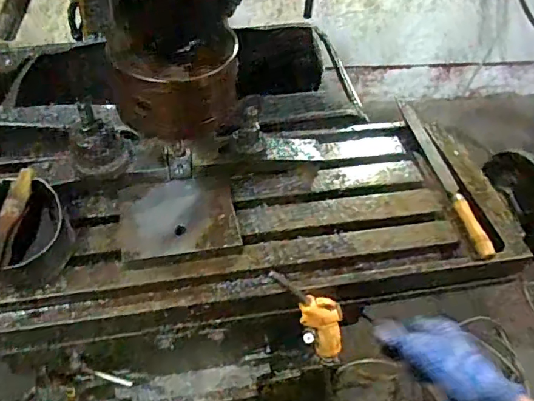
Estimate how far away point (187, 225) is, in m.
0.54
